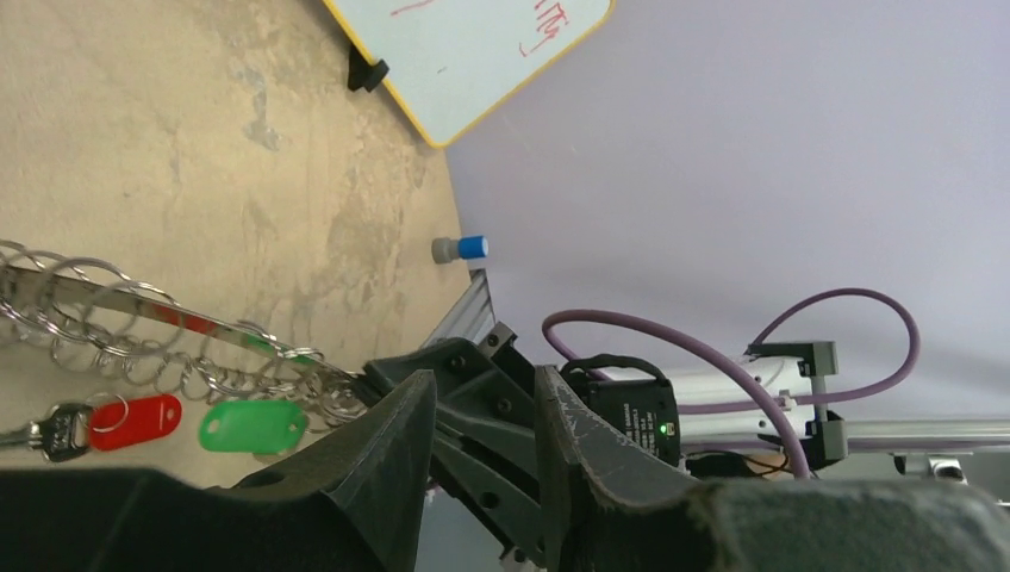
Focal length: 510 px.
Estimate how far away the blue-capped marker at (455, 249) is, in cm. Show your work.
Real size ≈ 6.9 cm
Edge pixels: (432, 251), (487, 247)
Size in pixels = √((487 - 432)² + (251 - 247)²) = 55 px
Distance from the camera = focal length × real size / size in pixels = 510 × 6.9 / 55 = 64.0 cm
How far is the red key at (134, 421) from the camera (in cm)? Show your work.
Real size ≈ 2.2 cm
Edge pixels: (130, 400), (139, 442)
Size in pixels = √((139 - 130)² + (442 - 400)²) = 43 px
Distance from the camera = focal length × real size / size in pixels = 510 × 2.2 / 43 = 26.1 cm
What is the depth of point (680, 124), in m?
0.642
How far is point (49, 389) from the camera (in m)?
0.221
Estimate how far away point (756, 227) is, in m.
0.664
